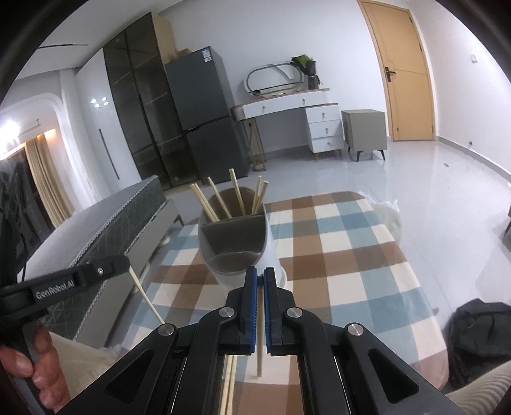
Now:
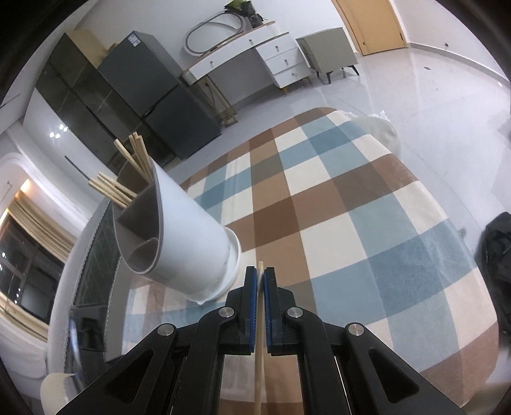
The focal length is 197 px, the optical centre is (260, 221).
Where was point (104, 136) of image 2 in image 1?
[140, 129]
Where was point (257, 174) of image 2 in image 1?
[298, 229]
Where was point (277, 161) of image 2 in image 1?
[315, 225]
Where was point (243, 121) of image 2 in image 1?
[270, 171]
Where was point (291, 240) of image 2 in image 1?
[320, 281]
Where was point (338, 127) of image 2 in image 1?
[363, 213]
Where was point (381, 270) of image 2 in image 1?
[374, 308]
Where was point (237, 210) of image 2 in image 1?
[279, 251]
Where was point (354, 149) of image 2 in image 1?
[371, 232]
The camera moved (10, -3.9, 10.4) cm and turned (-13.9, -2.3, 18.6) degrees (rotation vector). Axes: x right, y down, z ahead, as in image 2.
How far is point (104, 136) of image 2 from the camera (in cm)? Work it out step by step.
Match in image 1: (140, 129)
Lens distortion: too large to triangulate
Estimated depth ≈ 146.9 cm
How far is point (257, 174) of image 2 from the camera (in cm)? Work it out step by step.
Match in image 1: (298, 229)
Lens distortion: small
Corrected for the turn = (298, 229) rotated by (13.9, 2.3, -18.6) degrees = (300, 167)
Parallax in x = 300 − 257 = 43 px
Pixels from centre = 300 − 260 = 40 px
Depth = (focal length × move right − pixels from centre × move ahead) ÷ parallax = (197 × 10 − 40 × 10.4) ÷ 43 = (1970 − 416) ÷ 43 = 1554 ÷ 43 = 36.1 cm
